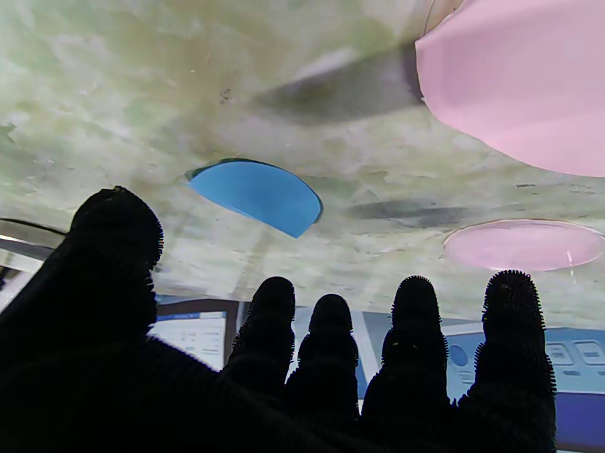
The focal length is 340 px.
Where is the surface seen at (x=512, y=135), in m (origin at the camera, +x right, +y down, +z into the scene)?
(0.069, -0.030, 0.110)

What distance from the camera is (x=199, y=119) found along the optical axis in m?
0.147

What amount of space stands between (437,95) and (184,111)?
9.9cm

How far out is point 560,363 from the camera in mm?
427

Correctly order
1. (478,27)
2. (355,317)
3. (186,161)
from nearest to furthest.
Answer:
(478,27) → (186,161) → (355,317)

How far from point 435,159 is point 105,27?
12.7 centimetres

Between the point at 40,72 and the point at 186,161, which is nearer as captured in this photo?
the point at 40,72

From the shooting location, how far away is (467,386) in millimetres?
467

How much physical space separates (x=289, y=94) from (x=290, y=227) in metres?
0.120

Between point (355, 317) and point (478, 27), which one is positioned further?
point (355, 317)

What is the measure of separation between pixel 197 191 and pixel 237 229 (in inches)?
2.69

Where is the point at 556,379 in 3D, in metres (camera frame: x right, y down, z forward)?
(0.324, 0.195, 0.422)

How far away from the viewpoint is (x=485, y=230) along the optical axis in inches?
7.58

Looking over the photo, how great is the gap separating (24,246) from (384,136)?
1.561 feet

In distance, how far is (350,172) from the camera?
16.4cm

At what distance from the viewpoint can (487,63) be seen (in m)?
0.090

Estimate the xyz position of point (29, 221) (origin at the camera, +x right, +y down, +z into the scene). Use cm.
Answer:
(-28.7, -0.5, 37.3)

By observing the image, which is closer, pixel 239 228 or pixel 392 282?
pixel 239 228

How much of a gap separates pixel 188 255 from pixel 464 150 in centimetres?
32.5

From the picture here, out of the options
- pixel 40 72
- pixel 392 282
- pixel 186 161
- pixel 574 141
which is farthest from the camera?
pixel 392 282

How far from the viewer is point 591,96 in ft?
0.312

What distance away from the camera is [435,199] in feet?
0.565

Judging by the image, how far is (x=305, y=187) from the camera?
186mm
